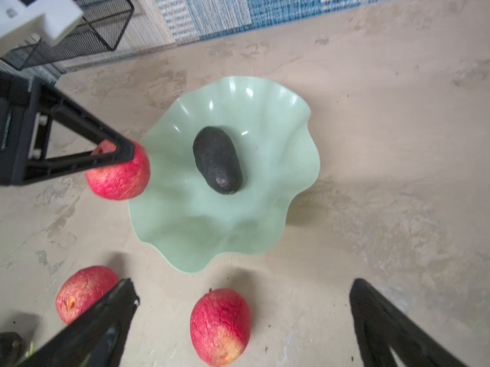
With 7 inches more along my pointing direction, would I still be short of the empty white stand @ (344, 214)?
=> No empty white stand in view
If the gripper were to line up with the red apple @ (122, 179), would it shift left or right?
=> Left
